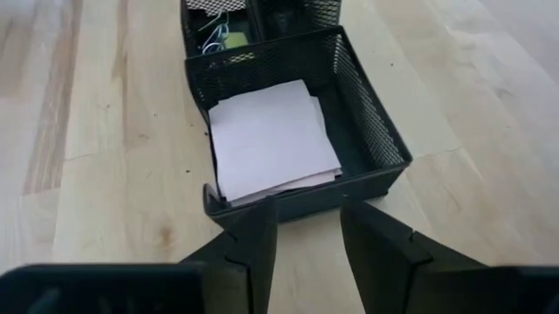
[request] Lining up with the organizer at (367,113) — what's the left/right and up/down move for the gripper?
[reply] Right: 0.043 m, then up: 0.020 m.
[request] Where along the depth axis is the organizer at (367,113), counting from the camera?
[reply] About 0.175 m.
